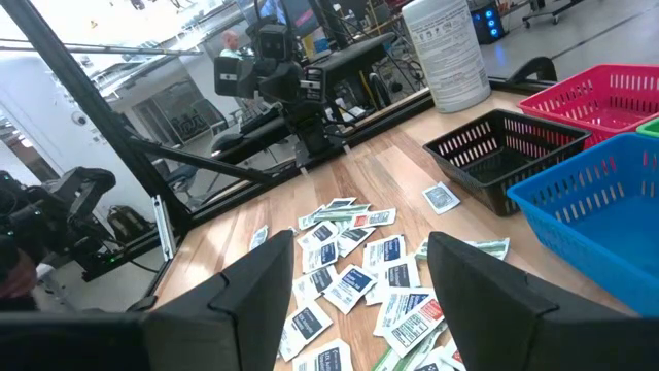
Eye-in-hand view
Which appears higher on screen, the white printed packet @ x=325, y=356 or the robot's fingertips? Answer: The robot's fingertips
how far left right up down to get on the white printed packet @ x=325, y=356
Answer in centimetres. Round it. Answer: Left: 1cm, down: 18cm
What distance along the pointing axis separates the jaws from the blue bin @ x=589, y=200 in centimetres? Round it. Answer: 17cm
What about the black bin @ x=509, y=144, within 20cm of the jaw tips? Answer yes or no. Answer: No
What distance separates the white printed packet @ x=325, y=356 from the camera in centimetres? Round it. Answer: 28cm
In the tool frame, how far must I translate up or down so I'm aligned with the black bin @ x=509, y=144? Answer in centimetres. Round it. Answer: Down: 4cm
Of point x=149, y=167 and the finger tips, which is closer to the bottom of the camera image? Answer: The finger tips
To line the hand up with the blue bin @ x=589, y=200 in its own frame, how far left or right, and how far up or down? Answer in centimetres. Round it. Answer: Right: 22cm, down: 6cm
